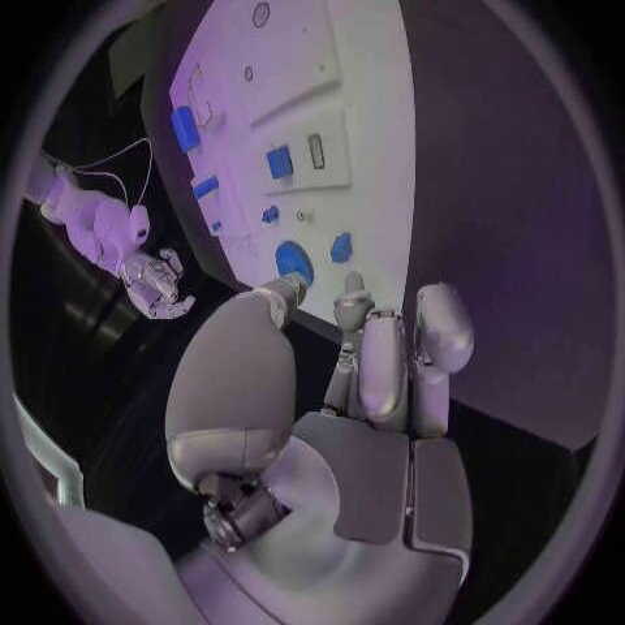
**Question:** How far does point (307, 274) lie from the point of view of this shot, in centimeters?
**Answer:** 22.0

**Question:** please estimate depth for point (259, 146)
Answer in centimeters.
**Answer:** 15.4

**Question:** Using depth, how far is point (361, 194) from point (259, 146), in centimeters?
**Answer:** 12.0

